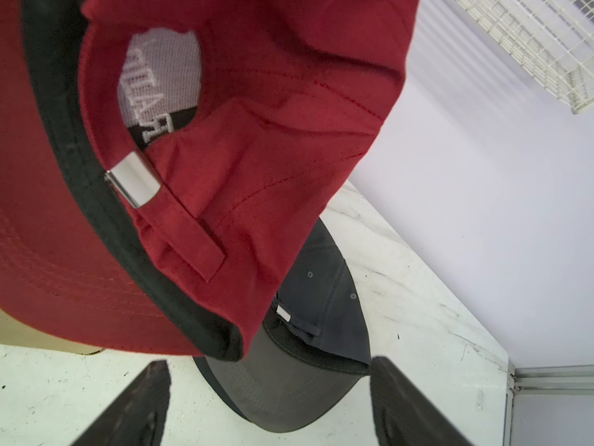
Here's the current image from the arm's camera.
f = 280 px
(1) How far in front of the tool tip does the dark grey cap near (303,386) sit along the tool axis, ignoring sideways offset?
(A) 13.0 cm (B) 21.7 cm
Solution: (A) 13.0 cm
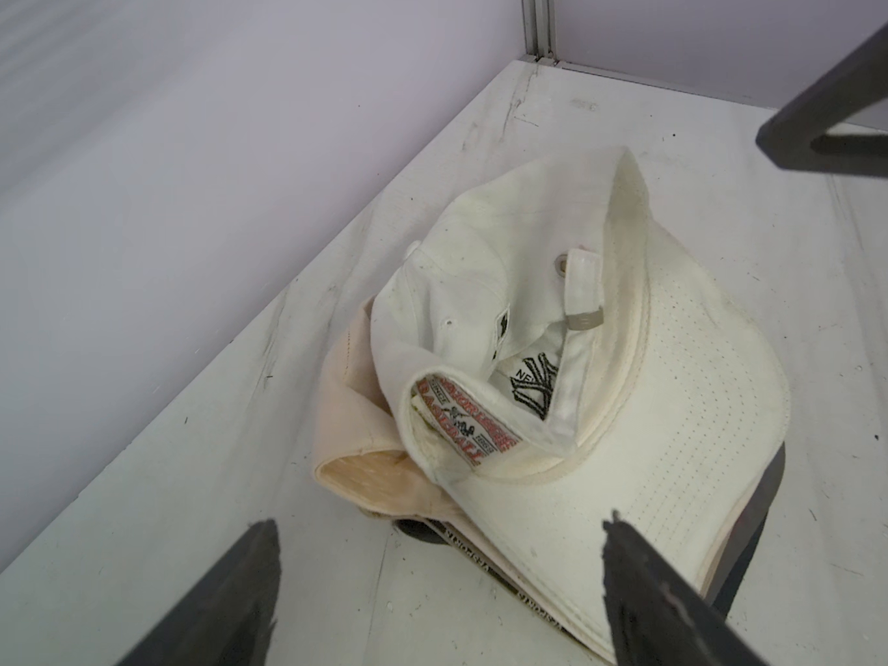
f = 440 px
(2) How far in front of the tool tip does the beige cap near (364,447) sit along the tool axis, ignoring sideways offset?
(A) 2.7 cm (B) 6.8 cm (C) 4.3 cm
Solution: (B) 6.8 cm
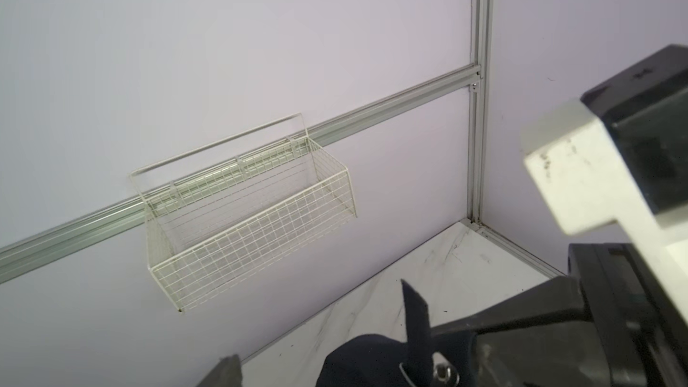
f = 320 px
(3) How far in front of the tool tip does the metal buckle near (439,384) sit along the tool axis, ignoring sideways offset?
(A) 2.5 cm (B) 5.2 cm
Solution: (A) 2.5 cm
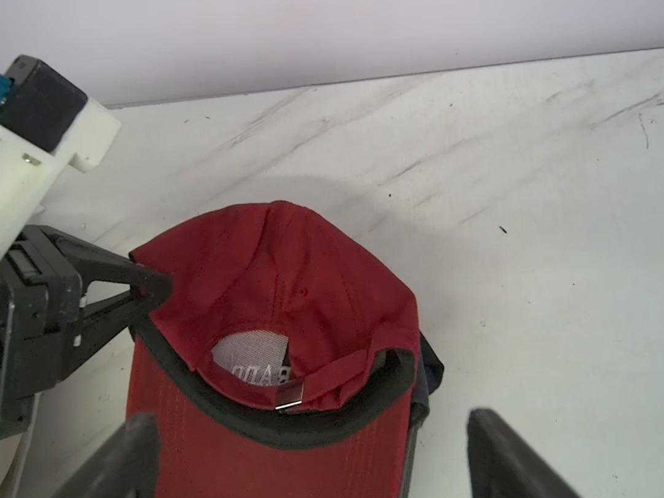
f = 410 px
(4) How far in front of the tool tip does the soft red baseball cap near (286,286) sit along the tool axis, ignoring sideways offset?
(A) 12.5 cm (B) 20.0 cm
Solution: (B) 20.0 cm
